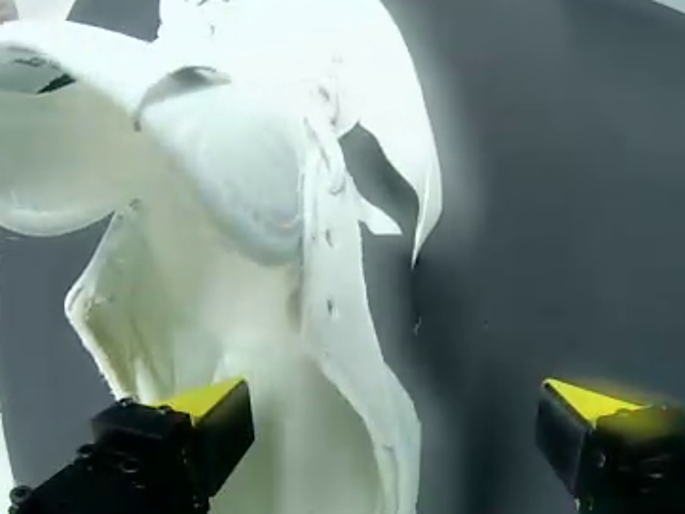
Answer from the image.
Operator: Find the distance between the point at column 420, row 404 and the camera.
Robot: 17.5 centimetres
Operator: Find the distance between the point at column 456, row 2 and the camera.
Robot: 19.8 centimetres
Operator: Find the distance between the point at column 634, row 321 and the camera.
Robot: 16.5 centimetres
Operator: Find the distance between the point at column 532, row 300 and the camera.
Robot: 17.4 centimetres
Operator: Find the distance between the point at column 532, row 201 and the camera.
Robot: 18.0 centimetres
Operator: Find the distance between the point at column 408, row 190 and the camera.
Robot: 18.7 centimetres
